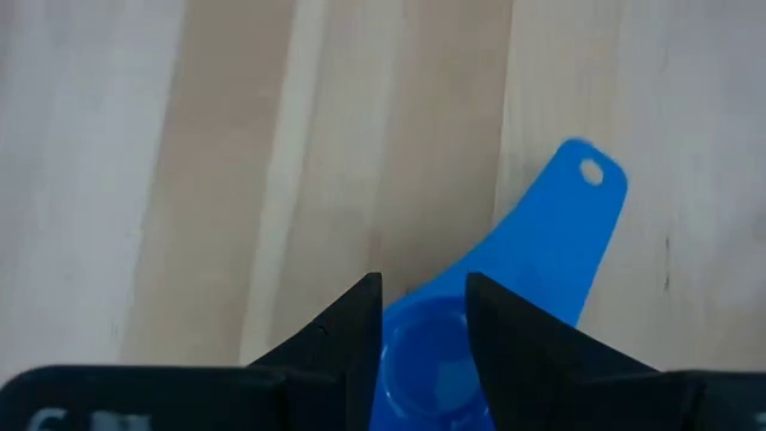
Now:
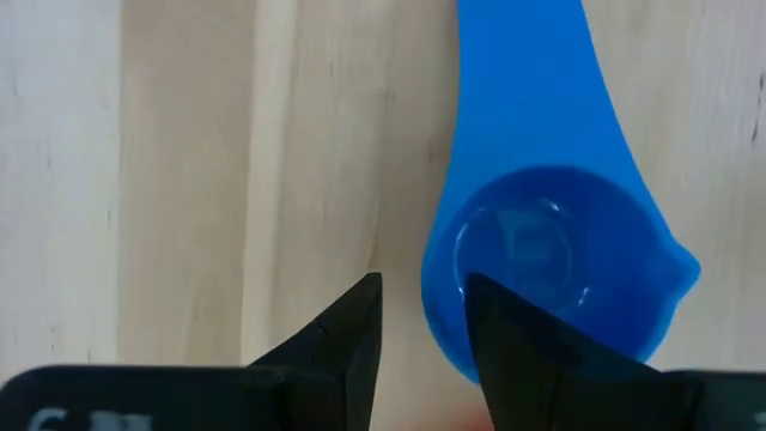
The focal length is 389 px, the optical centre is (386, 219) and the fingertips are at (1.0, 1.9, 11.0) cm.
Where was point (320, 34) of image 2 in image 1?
[319, 185]
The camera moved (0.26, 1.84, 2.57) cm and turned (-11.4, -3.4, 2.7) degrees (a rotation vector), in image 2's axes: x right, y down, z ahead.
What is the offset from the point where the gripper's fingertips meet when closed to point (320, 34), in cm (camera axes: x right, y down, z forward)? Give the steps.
In image 1: (319, 185)
Lens distortion: small
Corrected for the turn = (319, 185) rotated by (11.4, 3.4, -2.7) degrees = (337, 108)
Disparity in y = 108 - 34 = 74 px
Pixels from centre = 108 - 219 = -111 px
Depth = (focal length · move down - pixels from centre · move ahead) / disparity = (389 · 1.84 - (-111) · 2.57) / 74 = (715.76 - (-285.27)) / 74 = 1001.03 / 74 = 13.5 cm
Right of the camera = (x - centre x) · depth / focal length = (320 - 386) · 13.5 / 389 = -2.3 cm
Down from the camera = (y - centre y) · depth / focal length = (34 - 219) · 13.5 / 389 = -6.4 cm
Offset = (right, down, depth) - fingertips = (-2.3, -6.4, 13.5) - (1.0, 1.9, 11.0) = (-3.3, -8.3, 2.5) cm
Is that point where the fingertips would close? no
